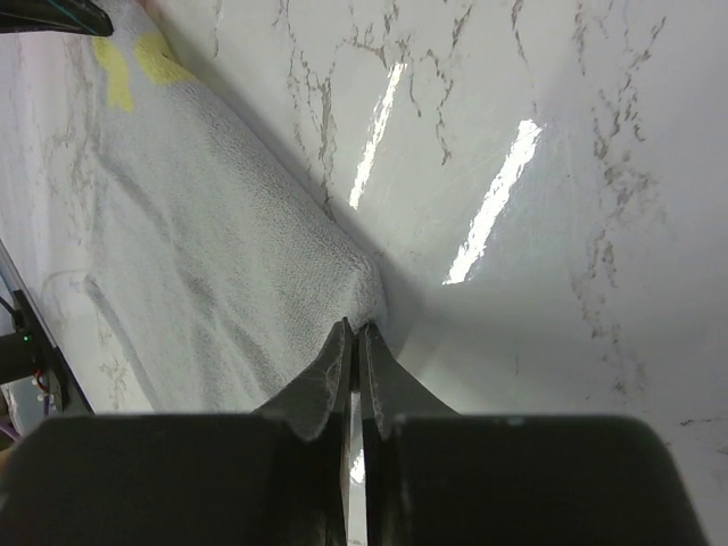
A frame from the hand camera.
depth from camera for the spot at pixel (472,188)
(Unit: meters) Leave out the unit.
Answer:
0.125
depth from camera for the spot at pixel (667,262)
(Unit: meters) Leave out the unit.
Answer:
0.097
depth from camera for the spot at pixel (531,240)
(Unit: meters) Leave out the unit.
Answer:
0.117
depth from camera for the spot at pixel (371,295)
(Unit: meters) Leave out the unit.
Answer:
0.153
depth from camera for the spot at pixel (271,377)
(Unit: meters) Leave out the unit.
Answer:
0.201
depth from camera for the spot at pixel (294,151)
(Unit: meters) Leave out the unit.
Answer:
0.173
